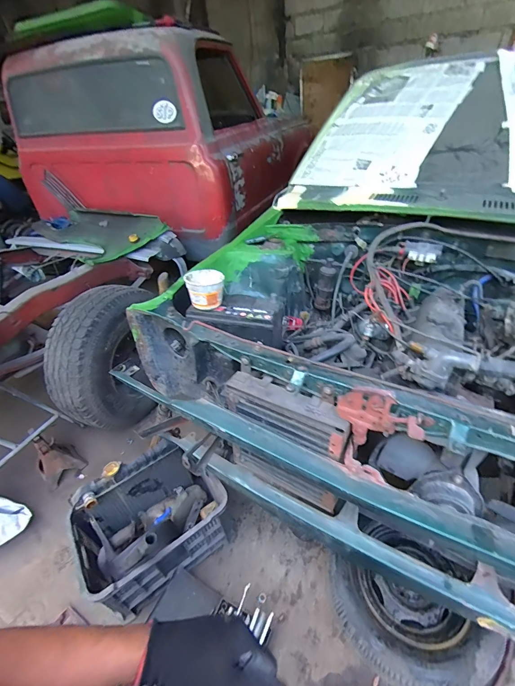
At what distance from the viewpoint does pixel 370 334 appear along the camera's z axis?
3.111 ft

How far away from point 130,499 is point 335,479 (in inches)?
39.61

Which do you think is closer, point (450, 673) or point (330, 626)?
point (450, 673)

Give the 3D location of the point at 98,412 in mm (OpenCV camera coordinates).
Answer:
(-790, 344, 1624)

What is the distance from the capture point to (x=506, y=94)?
1152 mm

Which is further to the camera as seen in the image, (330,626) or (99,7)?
(99,7)

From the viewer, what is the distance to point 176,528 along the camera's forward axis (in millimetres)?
1368

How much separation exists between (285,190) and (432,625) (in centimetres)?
169.7

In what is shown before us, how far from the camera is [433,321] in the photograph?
83.2 centimetres

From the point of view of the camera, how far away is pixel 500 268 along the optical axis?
99.6cm

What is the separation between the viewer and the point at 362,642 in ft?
3.283

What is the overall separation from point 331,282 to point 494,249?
50.1 centimetres

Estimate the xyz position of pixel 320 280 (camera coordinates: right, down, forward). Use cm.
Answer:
(24.3, -24.0, 126.0)

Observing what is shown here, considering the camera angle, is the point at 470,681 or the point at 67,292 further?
the point at 67,292

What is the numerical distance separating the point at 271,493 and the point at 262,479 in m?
0.043

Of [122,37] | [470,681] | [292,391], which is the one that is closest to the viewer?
[292,391]

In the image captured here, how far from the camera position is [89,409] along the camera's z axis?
1.573 m

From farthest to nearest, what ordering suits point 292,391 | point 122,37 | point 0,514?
1. point 122,37
2. point 0,514
3. point 292,391

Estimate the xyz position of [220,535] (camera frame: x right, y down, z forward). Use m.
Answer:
(-0.149, 0.776, 1.320)

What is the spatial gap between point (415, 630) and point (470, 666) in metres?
0.151

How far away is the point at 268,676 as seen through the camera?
33.7cm

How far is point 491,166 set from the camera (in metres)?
1.089

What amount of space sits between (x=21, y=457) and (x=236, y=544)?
3.778 ft
